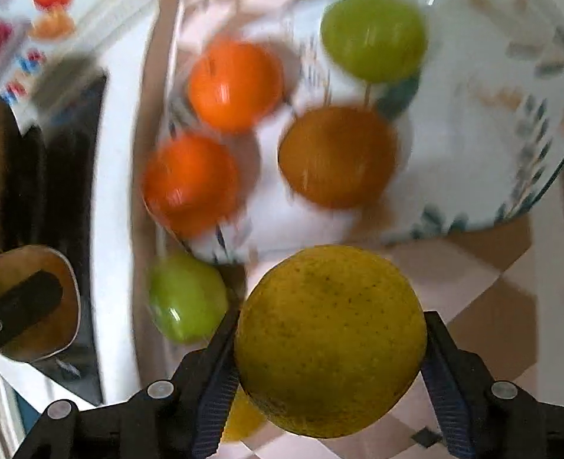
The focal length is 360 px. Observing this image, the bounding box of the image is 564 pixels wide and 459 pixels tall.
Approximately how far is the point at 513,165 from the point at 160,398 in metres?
0.166

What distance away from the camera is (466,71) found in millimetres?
160

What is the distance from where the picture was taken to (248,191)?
0.231 m

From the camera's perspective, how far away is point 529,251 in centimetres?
14.5

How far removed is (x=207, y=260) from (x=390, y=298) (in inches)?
5.92

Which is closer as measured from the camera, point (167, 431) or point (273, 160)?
point (167, 431)

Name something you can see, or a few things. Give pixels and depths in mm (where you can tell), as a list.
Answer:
- yellow citrus (328, 341): 84 mm
- glass bowl (563, 130)

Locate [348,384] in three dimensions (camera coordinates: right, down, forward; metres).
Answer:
(0.015, 0.038, 0.082)

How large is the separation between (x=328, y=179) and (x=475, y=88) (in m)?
0.095

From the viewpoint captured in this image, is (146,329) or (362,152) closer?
(362,152)

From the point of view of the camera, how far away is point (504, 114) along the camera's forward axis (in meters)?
0.148

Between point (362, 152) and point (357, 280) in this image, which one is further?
point (362, 152)

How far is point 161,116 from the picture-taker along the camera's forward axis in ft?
1.008

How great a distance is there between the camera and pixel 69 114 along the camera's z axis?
1.433 feet

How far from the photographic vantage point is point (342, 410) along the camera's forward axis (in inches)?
3.30

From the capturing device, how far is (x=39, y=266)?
14.6cm

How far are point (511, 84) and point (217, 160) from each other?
164 millimetres

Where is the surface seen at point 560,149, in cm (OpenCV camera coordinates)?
(11.9, -3.5, 12.2)
